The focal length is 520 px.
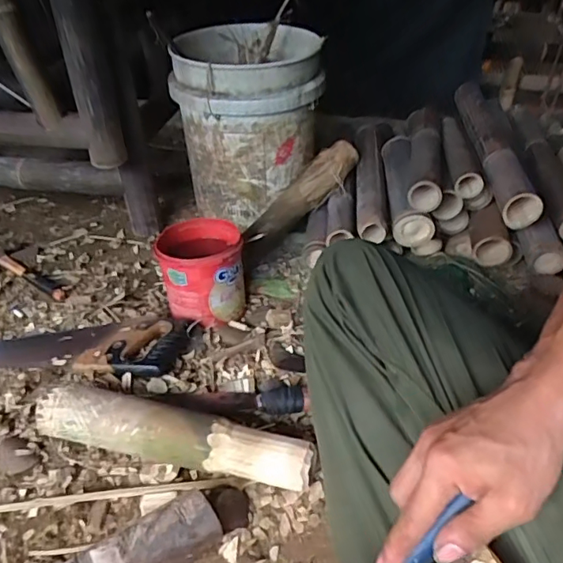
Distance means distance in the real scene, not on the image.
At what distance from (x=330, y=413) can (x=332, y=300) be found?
0.116 meters

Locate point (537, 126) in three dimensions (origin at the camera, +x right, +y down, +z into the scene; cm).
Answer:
(66.2, -40.2, 135.6)

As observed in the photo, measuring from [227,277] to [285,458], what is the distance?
0.325 meters

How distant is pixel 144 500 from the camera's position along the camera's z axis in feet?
2.137

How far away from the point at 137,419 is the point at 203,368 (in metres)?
0.169

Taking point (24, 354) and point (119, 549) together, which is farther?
point (24, 354)

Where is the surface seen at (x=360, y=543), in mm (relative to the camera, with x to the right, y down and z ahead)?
(76, 250, 501)

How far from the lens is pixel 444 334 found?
479mm

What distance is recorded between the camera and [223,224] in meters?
0.909

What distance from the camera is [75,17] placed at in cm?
74.3

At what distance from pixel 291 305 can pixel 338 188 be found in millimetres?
291

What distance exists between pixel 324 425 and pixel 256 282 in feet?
1.587

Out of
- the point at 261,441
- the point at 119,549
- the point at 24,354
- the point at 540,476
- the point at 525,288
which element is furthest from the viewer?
the point at 525,288

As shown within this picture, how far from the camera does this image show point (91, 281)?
3.332 ft

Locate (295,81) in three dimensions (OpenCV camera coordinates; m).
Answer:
(0.025, -0.367, 0.959)

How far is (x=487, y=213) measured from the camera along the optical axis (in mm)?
1016

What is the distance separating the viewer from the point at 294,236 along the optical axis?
3.614ft

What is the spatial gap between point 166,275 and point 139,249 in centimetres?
28.4

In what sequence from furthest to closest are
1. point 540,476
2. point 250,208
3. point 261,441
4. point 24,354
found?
1. point 250,208
2. point 24,354
3. point 261,441
4. point 540,476

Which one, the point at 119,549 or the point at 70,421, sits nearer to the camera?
the point at 119,549

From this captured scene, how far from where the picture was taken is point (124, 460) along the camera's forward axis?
68.8 centimetres

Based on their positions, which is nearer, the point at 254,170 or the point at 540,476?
the point at 540,476

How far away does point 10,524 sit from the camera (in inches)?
24.62
